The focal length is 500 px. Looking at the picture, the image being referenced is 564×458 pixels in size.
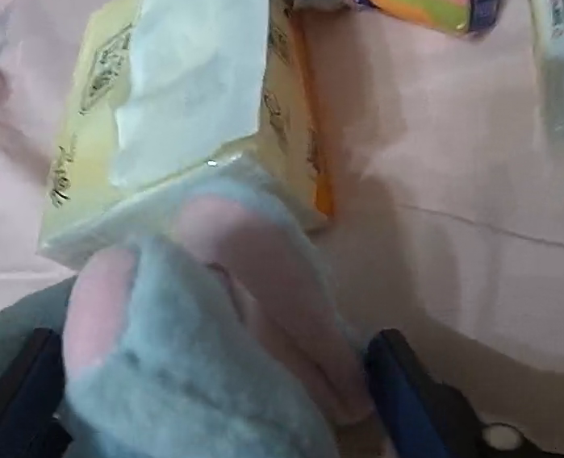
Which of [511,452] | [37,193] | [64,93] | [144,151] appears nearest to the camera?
[511,452]

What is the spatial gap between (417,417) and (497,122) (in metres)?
0.09

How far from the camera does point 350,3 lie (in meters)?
0.18

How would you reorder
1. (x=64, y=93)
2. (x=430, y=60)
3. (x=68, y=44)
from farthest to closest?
1. (x=68, y=44)
2. (x=64, y=93)
3. (x=430, y=60)

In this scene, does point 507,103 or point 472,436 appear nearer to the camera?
point 472,436

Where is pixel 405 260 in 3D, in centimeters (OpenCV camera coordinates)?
(3.5, 0.9, 13.8)

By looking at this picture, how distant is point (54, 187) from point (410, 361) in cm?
12.9

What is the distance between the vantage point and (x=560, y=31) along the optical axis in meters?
0.08

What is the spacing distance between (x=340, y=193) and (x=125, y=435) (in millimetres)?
103

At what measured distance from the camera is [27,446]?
3.16 inches

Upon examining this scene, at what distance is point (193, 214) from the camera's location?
103 millimetres

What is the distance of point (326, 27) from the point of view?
18.7 centimetres

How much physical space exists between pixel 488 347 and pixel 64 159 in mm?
146

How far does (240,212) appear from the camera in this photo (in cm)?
9.9

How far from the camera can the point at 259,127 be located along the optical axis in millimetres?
118

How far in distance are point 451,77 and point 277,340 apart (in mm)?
105

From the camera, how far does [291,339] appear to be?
0.10 meters

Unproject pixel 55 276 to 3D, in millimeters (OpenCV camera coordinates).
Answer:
(-110, 24, 224)

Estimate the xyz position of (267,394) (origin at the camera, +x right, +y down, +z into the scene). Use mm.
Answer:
(-2, 30, 87)

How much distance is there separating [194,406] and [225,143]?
65 millimetres

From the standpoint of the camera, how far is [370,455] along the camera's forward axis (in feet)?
0.39

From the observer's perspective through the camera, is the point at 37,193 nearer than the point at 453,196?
No

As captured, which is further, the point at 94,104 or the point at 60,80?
the point at 60,80
